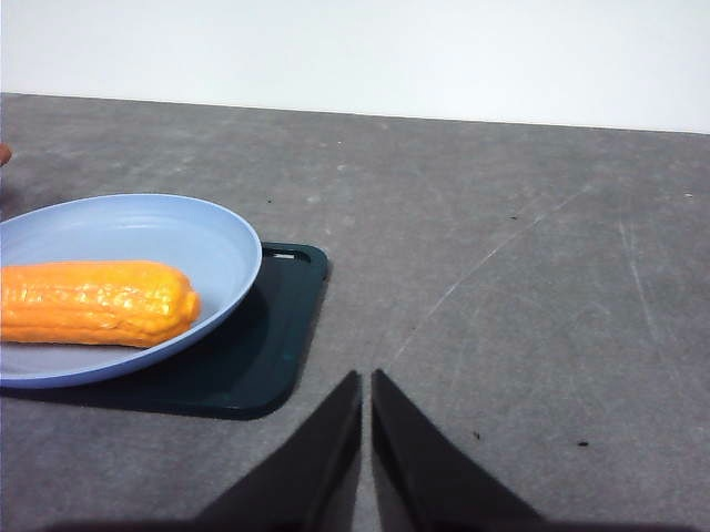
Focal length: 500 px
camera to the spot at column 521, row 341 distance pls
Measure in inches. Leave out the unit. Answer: 12.4
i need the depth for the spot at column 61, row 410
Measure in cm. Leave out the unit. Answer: 25.9
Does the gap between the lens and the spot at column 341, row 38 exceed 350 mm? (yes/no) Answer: yes
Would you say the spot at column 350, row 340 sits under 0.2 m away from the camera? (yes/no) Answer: no
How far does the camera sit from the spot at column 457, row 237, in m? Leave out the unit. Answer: 0.425
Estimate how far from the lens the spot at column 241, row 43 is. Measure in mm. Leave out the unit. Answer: 679
